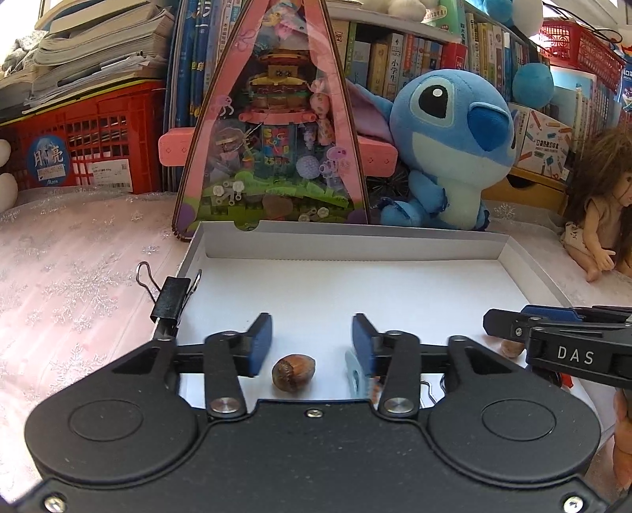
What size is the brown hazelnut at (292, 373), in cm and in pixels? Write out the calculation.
Actual size: about 2.2 cm
Edge pixels: (271, 373), (314, 373)
Apparent size = 314 - 271 = 43 px
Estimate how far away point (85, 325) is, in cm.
15.2
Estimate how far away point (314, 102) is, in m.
0.220
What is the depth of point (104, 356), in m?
0.138
